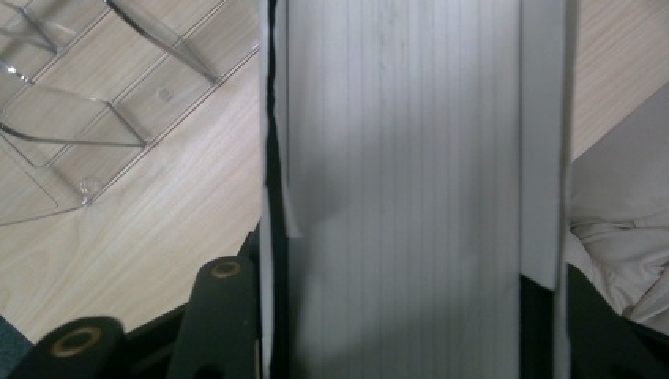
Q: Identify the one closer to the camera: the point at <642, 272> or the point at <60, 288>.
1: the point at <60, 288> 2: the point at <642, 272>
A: 1: the point at <60, 288>
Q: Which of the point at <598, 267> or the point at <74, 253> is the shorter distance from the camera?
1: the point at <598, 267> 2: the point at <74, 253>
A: 2: the point at <74, 253>
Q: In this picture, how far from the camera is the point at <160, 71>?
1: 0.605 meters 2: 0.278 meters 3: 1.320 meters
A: 2: 0.278 meters
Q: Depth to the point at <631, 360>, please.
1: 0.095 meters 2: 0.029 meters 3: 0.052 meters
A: 3: 0.052 meters
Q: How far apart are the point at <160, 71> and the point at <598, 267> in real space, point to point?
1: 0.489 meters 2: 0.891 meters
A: 1: 0.489 meters
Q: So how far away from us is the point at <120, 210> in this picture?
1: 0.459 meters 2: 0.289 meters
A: 2: 0.289 meters
